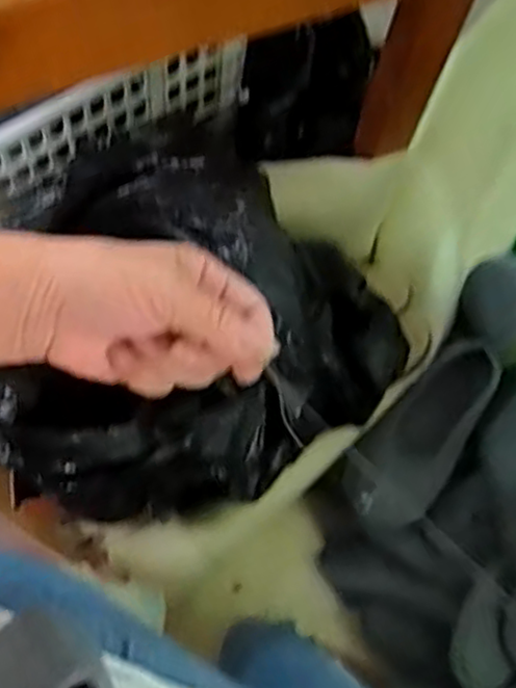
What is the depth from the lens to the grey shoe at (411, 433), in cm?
78.7
